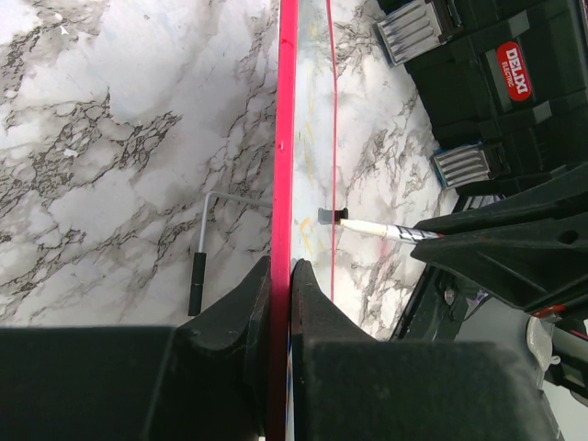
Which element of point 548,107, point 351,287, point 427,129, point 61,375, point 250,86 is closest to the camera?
point 61,375

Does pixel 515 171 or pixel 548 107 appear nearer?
pixel 548 107

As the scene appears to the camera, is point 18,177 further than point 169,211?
No

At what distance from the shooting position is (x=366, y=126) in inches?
18.76

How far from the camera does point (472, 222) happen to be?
21.9cm

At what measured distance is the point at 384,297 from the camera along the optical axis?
0.48 m

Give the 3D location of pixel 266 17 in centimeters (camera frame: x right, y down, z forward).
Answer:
(-3.1, -21.6, 37.2)

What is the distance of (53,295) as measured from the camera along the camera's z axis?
9.36 inches

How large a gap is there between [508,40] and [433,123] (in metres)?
0.17

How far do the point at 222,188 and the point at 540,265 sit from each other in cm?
24.8

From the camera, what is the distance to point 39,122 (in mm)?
237

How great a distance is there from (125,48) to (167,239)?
152 millimetres

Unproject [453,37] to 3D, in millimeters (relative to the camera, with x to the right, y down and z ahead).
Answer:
(205, -245, 464)

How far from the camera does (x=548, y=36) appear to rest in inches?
16.71

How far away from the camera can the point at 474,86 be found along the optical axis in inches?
19.28

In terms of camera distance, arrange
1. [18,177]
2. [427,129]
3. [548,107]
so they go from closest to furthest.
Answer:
[18,177], [548,107], [427,129]

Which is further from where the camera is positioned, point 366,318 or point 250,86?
point 366,318

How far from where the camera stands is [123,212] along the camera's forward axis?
0.27 metres

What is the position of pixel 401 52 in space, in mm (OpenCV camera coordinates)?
(146, -240, 499)

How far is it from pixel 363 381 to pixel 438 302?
1.917ft

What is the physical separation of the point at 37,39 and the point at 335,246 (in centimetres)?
32.5

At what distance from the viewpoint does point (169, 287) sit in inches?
11.43

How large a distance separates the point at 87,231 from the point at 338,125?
0.985 ft
